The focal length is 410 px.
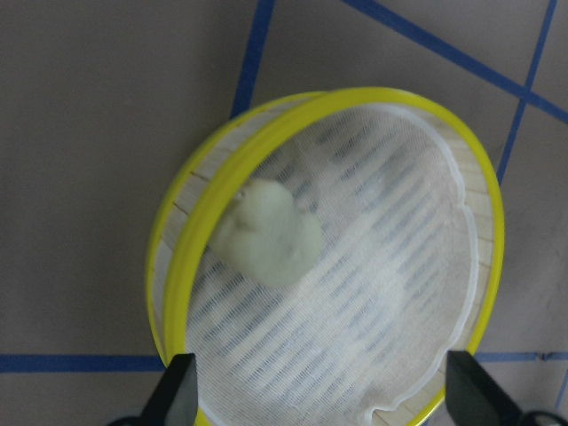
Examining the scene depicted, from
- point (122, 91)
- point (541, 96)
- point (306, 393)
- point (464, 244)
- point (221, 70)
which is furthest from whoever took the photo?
point (541, 96)

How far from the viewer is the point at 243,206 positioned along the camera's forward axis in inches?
8.41

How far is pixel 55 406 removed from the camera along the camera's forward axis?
0.720ft

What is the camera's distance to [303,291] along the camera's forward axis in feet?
0.81

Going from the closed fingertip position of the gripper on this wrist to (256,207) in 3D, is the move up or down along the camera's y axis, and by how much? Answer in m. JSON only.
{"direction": "up", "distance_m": 0.061}

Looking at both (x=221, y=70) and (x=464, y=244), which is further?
(x=464, y=244)

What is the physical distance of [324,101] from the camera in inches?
7.45

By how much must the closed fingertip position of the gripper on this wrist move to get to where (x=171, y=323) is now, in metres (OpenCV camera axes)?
(-0.061, -0.011, 0.015)

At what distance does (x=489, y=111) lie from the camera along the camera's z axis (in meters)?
0.33

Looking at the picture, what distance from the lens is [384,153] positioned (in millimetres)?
251

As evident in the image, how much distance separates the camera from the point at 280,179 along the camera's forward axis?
0.22 metres

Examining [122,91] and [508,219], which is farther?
[508,219]

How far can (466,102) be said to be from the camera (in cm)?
31.6

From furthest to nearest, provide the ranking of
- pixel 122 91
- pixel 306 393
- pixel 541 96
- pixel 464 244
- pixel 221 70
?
pixel 541 96
pixel 464 244
pixel 306 393
pixel 221 70
pixel 122 91

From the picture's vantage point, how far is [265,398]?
249 millimetres

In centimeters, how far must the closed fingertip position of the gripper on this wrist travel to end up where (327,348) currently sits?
11.0

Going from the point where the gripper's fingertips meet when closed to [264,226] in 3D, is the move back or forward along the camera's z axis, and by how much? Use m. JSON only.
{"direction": "forward", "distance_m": 0.064}

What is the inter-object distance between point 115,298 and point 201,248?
3.26 inches

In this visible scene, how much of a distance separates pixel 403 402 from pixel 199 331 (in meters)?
0.15

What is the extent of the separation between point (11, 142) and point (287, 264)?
150mm

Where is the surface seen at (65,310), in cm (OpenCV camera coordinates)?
(-11.5, 5.1, 21.2)

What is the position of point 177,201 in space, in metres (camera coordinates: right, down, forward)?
(-0.055, -0.005, 0.207)

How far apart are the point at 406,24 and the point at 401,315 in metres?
0.20

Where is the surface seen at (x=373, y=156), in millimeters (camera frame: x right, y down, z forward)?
(52, -34, 248)

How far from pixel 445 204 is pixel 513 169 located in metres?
0.12

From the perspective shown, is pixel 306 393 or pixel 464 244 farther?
pixel 464 244
